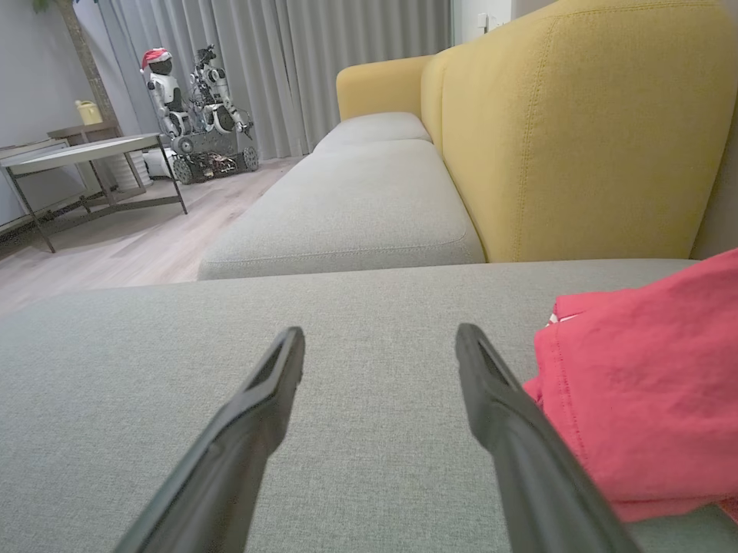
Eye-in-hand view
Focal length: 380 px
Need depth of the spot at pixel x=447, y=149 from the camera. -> Approximately 131.4 centimetres.
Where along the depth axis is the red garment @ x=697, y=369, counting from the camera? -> Approximately 20.2 centimetres.
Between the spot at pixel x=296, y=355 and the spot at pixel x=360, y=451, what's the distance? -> Approximately 18.2 centimetres.
